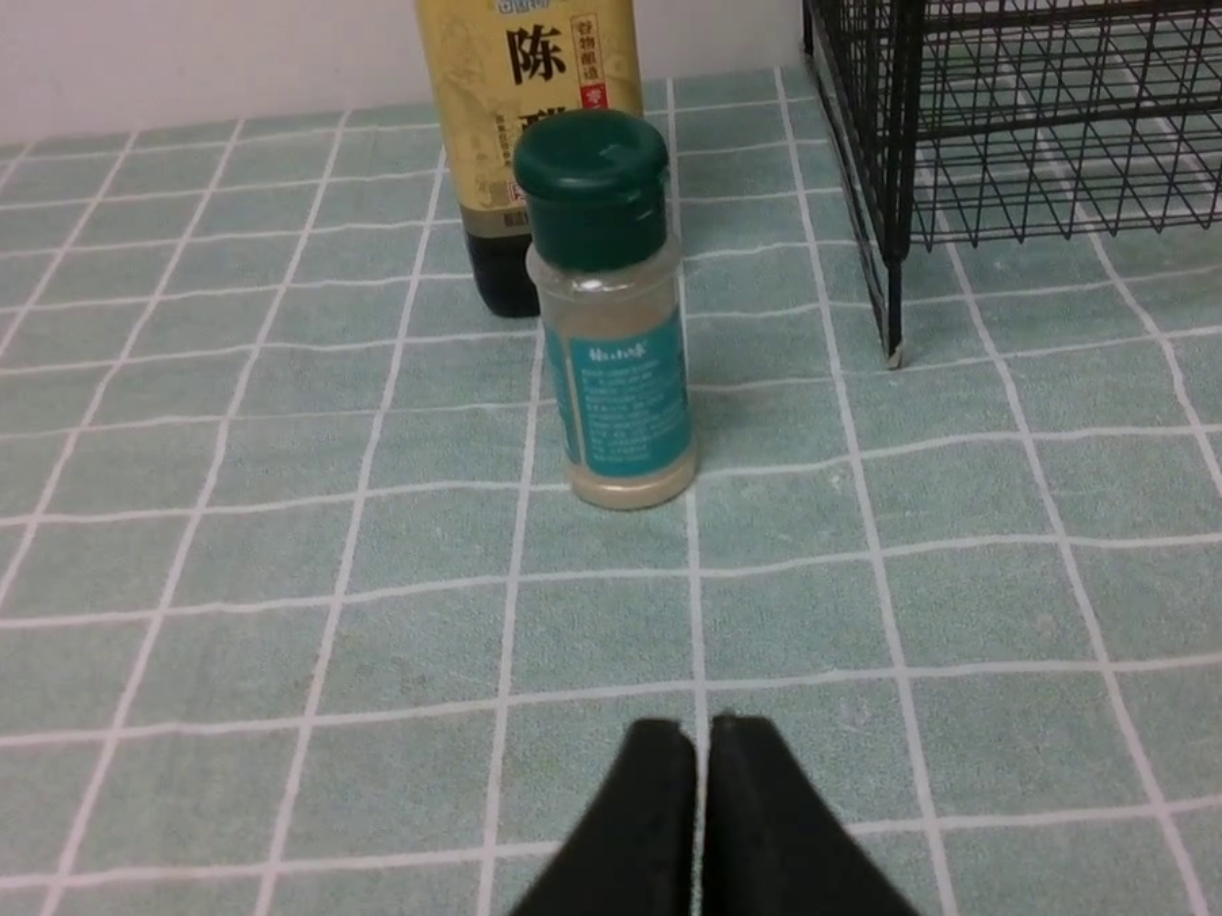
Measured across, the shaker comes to 3.5 cm.
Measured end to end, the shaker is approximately 10.8 cm.
